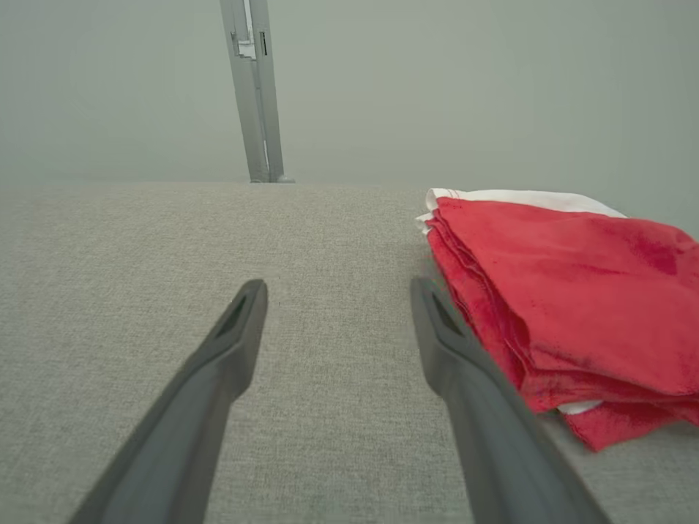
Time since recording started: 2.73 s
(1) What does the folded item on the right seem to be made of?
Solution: It seems to be made of fabric.
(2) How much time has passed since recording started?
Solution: 2.73 seconds have passed since recording started.
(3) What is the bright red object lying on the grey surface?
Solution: A folded piece of cloth
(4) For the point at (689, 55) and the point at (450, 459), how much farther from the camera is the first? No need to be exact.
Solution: 38 cm.
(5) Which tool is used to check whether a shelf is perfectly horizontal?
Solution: A spirit level
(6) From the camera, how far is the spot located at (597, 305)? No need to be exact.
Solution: 19 cm.
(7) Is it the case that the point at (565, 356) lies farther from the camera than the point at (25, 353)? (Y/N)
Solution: N.
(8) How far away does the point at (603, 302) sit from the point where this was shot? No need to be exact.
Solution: 19 cm.
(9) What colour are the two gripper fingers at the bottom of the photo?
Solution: The gripper fingers are dark grey.
